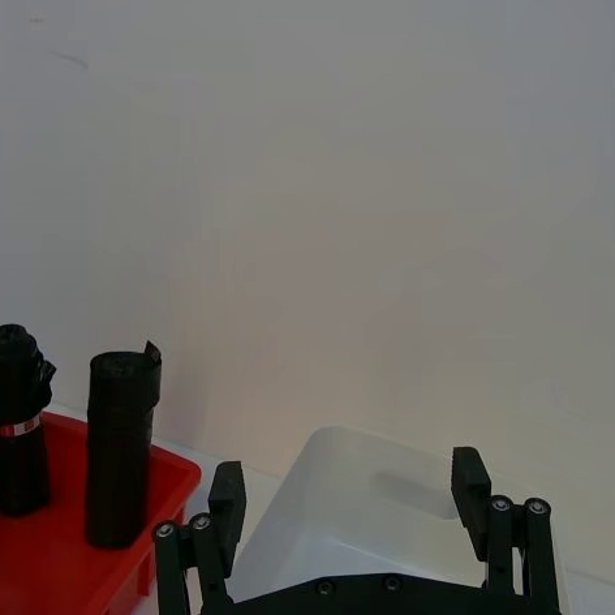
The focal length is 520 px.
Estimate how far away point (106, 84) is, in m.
0.42
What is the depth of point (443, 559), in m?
0.44
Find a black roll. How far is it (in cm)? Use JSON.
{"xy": [125, 379], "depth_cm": 35.0}
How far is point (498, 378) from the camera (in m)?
0.43
